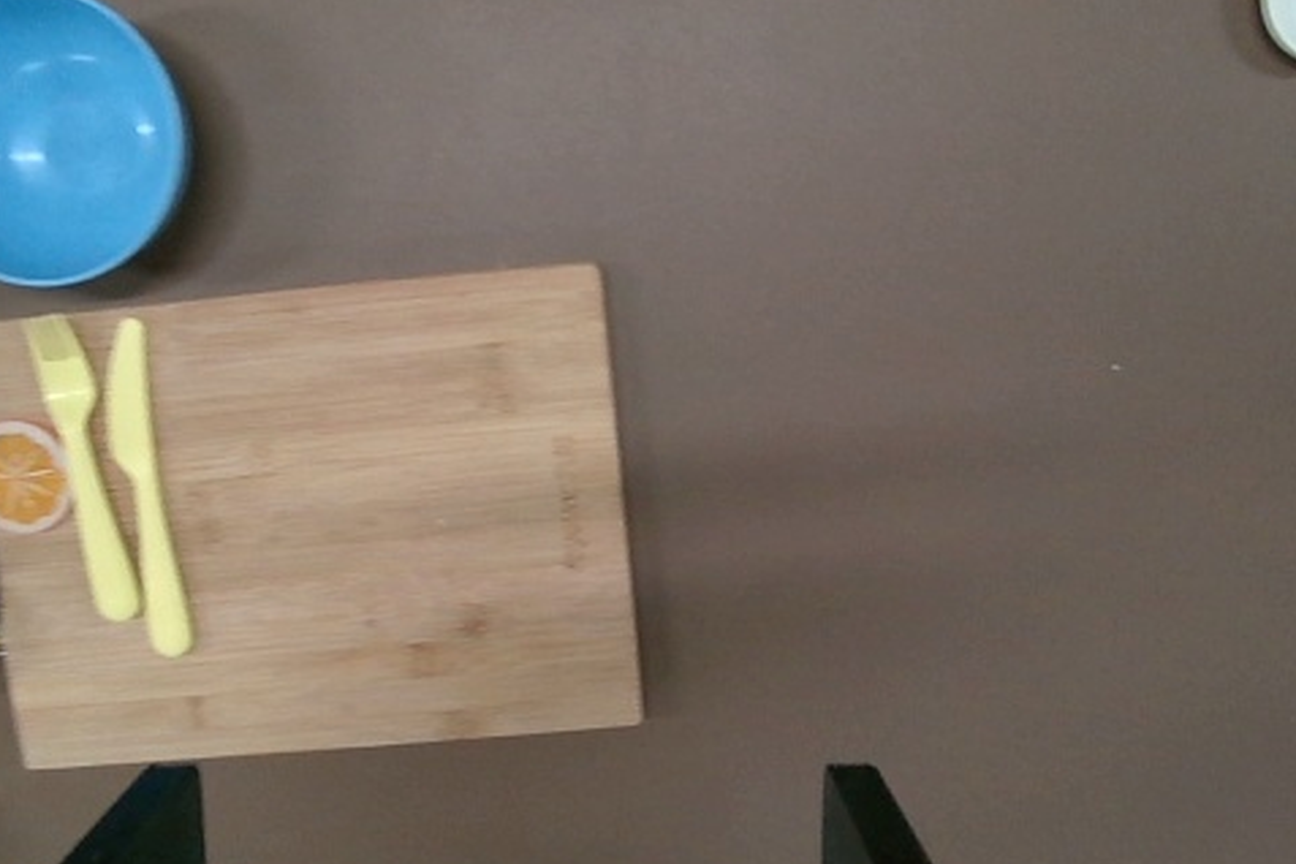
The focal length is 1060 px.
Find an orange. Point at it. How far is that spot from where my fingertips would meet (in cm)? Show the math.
Where the fingertips would meet: pixel (515, 787), depth ≈ 16.4 cm
Orange: pixel (14, 460), depth ≈ 53.0 cm
Ahead = object depth − fingertip depth = 53.0 − 16.4 = 36.6 cm
Right of the fingertips ≈ -27.7 cm
Down from the fingertips ≈ -2.6 cm
Distance = √(ahead² + right² + down²) = √(36.6² + (-27.7)² + (-2.6)²) = 46.0 cm
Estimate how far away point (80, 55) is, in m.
0.50
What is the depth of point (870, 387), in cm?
53.0
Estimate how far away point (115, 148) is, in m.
0.52
